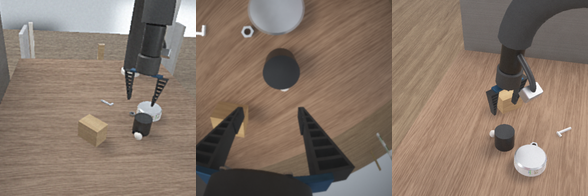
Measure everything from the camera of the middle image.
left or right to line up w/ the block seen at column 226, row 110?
left
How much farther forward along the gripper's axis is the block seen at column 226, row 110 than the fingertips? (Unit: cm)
9.2 cm
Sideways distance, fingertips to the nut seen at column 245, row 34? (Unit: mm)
left: 49 mm
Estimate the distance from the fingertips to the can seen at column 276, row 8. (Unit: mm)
143 mm
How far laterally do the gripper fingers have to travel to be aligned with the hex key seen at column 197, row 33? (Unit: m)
left: 0.146 m
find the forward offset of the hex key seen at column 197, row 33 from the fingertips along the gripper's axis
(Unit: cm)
9.0 cm
